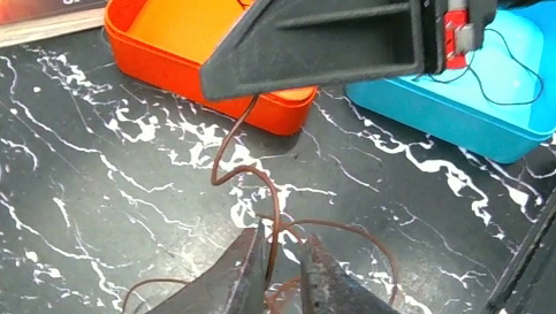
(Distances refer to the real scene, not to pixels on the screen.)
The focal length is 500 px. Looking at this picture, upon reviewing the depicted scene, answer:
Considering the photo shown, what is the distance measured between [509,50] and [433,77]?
99 millimetres

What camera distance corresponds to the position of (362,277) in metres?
0.405

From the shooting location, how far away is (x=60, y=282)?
0.374 m

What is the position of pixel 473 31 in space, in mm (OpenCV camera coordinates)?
(66, -42, 169)

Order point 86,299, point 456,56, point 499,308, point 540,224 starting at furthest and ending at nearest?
point 540,224 > point 499,308 > point 86,299 > point 456,56

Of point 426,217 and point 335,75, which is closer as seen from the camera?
point 335,75

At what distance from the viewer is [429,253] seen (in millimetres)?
421

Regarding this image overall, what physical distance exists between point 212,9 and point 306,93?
6.03 inches

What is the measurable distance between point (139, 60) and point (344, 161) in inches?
7.70

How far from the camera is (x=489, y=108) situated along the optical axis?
0.486m

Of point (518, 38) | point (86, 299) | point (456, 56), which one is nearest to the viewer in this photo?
point (456, 56)

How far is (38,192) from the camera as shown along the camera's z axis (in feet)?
1.308

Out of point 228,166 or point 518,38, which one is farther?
point 518,38

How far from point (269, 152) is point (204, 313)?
35.7cm

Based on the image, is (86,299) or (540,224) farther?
(540,224)

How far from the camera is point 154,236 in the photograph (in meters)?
0.397

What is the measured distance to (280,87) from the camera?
186 millimetres

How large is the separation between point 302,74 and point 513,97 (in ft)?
1.252

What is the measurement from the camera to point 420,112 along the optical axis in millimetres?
443

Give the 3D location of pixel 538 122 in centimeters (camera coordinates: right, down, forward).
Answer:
(24.0, -3.2, 45.3)

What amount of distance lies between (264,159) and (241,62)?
0.256 meters

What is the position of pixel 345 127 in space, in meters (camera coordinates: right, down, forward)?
(0.063, -0.027, 0.459)

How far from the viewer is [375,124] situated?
0.464 metres
